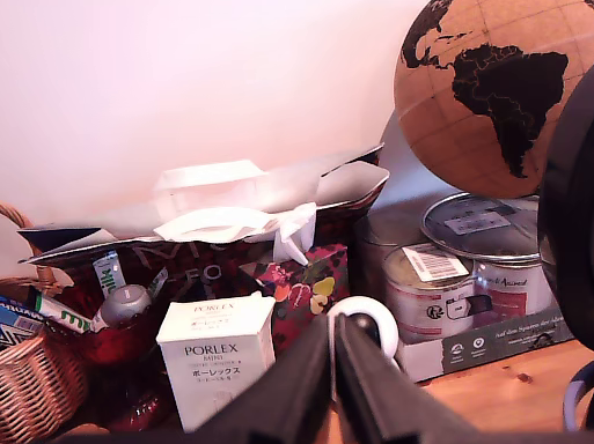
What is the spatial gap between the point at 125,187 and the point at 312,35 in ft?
1.02

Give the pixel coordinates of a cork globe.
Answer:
[504,71]

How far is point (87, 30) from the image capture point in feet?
2.00

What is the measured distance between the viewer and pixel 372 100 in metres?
0.69

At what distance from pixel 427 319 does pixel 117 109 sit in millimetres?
444

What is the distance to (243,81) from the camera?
0.66 m

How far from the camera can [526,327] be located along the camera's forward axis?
0.55m

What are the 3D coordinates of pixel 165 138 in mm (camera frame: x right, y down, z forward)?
(-169, -108, 675)

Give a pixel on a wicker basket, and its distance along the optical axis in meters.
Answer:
[4, 389], 0.476 meters

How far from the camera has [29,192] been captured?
0.68 m

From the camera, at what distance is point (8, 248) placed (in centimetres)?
72.6

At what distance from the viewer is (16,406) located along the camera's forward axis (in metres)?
0.48

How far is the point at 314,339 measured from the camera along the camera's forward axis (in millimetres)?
115

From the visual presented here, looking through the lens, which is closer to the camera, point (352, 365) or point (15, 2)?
point (352, 365)

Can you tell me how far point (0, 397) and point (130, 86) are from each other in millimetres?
366

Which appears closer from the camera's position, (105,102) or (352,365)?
(352,365)

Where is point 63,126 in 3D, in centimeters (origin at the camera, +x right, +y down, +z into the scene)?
(-28.8, -11.8, 65.3)

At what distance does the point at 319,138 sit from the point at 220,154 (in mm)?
133

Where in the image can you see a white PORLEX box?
[217,359]
